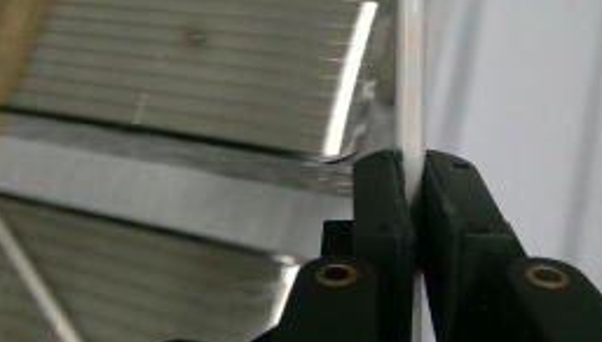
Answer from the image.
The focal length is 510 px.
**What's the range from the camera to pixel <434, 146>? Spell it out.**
two hundred forty-six millimetres

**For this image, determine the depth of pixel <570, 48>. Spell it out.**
two hundred thirty-six millimetres

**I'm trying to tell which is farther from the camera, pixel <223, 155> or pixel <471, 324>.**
pixel <223, 155>

